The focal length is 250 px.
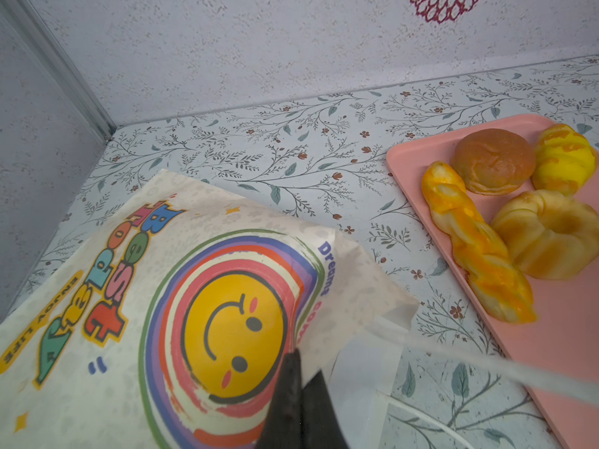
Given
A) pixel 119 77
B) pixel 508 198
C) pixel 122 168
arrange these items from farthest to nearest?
pixel 119 77 → pixel 122 168 → pixel 508 198

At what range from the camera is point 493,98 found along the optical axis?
458 millimetres

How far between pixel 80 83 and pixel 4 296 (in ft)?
1.274

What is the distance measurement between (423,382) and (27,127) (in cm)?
66.9

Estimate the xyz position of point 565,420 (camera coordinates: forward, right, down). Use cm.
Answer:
(20.3, 21.1, 14.5)

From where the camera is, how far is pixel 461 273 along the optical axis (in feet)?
0.906

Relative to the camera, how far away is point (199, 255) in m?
0.147

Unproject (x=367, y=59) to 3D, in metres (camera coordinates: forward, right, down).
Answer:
(0.523, 0.141, -0.323)

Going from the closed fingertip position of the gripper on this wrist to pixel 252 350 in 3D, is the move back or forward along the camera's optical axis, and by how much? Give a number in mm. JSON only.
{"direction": "forward", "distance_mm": 18}

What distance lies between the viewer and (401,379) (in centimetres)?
23.2

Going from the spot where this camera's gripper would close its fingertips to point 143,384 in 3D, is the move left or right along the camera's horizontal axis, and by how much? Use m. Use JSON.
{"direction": "left", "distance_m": 0.074}

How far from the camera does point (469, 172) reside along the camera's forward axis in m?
0.328

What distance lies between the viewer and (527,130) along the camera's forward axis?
0.396m

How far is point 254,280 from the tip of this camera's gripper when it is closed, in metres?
0.046

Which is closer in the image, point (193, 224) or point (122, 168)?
point (193, 224)

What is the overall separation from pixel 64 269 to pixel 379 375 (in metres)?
0.288

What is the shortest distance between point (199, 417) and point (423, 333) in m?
0.220

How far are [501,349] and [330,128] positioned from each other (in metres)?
0.379

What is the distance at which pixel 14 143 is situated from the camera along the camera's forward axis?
402 mm

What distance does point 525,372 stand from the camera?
22.1 cm

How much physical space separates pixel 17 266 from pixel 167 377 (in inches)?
18.29

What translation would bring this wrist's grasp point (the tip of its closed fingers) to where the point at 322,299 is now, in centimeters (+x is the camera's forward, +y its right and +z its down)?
(1.8, 1.1, -1.9)

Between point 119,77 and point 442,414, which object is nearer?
point 442,414

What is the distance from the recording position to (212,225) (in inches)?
6.36

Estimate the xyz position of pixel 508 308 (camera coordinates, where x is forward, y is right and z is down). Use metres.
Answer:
(0.231, 0.191, 0.071)

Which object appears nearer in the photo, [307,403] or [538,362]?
[307,403]

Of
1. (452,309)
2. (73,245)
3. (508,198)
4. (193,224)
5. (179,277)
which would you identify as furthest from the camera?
(73,245)
